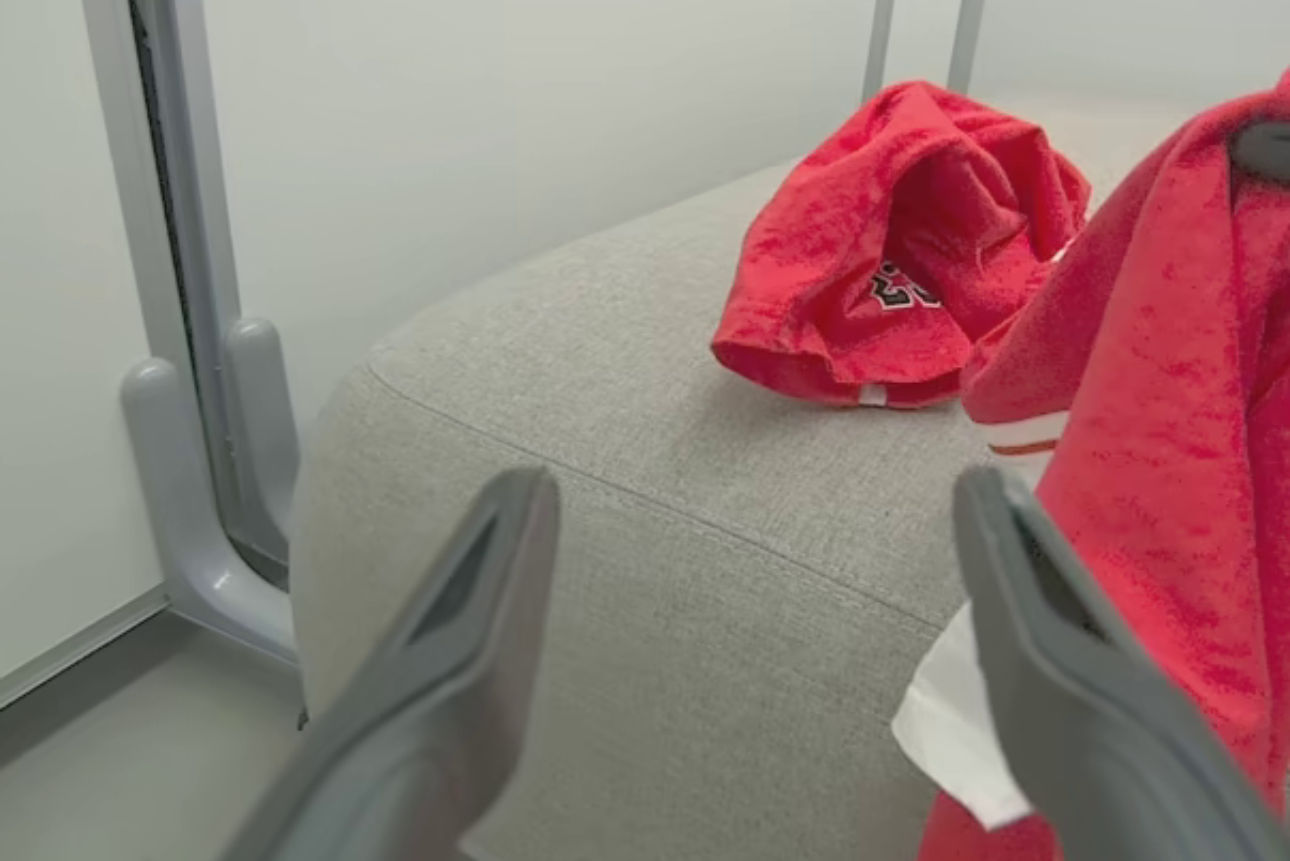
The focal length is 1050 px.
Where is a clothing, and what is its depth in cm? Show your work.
Position in the image: (919, 218)
Opposite edges: (786, 395), (1003, 116)
Size in the image = √((1003 - 786)² + (395 - 116)²) = 353 px
True size ≈ 14.8 cm
Depth = focal length · true size / size in the image = 1050 · 14.8 / 353 = 44.0 cm
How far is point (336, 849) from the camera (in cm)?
6.6
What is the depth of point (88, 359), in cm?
61.7
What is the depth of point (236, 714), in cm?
72.4
